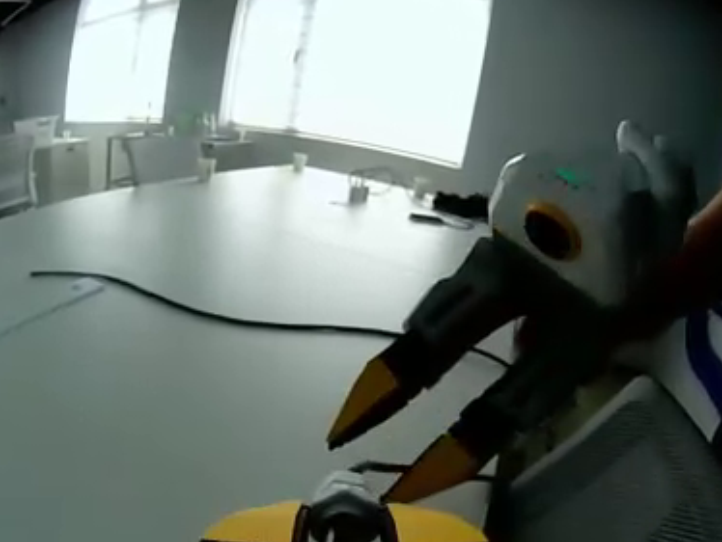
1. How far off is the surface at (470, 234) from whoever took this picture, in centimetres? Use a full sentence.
The surface at (470, 234) sits 132.0 cm from the camera.
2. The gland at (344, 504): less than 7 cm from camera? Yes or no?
No.
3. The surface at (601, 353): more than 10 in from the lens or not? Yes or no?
No.
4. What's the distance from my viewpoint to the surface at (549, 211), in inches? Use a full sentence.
Seen from the camera, the surface at (549, 211) lies at a depth of 5.7 in.
